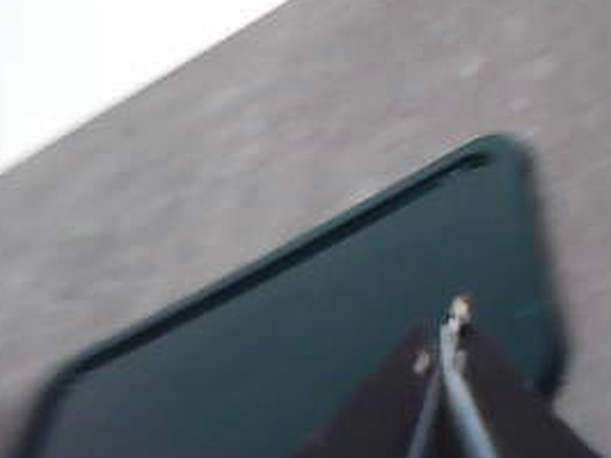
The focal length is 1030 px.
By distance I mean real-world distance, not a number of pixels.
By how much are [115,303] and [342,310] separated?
182mm

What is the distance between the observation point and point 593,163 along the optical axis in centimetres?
38.0

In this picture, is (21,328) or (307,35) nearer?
(21,328)

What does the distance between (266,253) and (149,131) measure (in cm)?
28.7

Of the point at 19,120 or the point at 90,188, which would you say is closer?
the point at 90,188

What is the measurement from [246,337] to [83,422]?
8.7 cm

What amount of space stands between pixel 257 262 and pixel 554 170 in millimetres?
151

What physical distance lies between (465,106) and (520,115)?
4.1 cm

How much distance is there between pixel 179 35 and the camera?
0.799m

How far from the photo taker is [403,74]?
1.797ft

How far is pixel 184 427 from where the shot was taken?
0.411m

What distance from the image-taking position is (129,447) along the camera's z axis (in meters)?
0.427

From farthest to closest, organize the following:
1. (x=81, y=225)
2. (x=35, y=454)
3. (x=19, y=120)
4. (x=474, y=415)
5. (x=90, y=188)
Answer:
1. (x=19, y=120)
2. (x=90, y=188)
3. (x=81, y=225)
4. (x=35, y=454)
5. (x=474, y=415)

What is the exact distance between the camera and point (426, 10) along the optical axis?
0.595m

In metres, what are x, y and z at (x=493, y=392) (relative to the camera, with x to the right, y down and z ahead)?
(0.020, 0.017, 0.108)

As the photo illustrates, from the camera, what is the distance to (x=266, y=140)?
59.5cm

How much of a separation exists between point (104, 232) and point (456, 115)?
0.262 meters

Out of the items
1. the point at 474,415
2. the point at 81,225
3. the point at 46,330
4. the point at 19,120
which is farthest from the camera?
the point at 19,120

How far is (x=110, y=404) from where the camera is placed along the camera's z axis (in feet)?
1.525

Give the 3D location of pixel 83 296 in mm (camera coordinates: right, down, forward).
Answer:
(-119, 36, 587)

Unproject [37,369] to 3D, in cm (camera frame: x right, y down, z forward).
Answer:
(-13.2, 7.0, 54.9)

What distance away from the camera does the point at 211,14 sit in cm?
78.7
